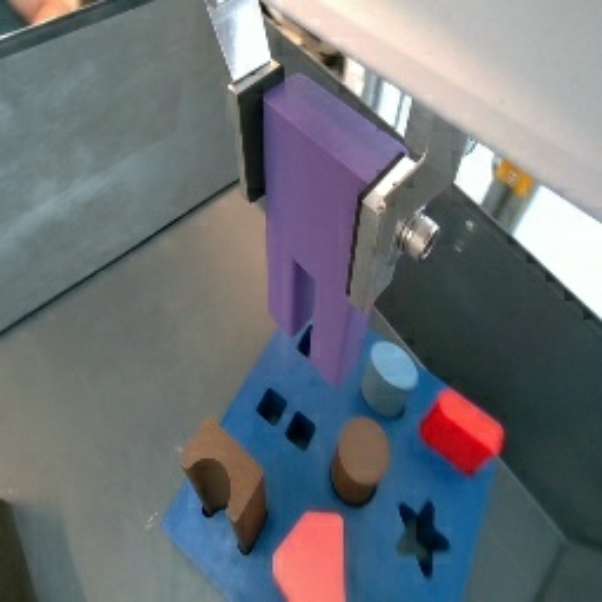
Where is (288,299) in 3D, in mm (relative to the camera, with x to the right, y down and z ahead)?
(-3, 0, 189)

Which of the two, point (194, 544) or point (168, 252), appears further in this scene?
point (168, 252)

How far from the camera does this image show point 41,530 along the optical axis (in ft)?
1.125

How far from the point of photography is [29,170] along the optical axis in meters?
0.428

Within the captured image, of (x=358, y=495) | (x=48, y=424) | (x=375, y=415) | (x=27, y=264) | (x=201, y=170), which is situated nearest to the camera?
(x=358, y=495)

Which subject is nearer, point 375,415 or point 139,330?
point 375,415

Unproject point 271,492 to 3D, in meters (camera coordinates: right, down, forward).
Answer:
(-0.020, 0.125, 0.319)

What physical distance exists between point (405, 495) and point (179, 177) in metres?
0.410

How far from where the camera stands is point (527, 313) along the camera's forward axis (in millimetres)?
331

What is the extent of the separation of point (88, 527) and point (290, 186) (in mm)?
341

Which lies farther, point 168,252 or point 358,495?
point 168,252

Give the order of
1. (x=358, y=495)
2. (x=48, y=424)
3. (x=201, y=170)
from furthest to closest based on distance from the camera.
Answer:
(x=201, y=170) → (x=48, y=424) → (x=358, y=495)

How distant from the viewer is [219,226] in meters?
0.513

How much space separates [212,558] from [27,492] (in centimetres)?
20.6

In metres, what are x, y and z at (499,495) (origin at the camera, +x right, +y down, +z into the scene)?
(0.211, 0.150, 0.373)

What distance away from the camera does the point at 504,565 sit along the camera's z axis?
0.345m

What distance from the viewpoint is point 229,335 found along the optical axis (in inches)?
17.33

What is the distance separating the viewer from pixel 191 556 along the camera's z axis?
0.295 meters

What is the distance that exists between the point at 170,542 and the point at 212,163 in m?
0.371

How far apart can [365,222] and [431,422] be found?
25.1 cm

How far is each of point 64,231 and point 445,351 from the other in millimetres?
465

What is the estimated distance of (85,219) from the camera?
0.458 m

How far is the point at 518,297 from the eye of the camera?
1.096 feet
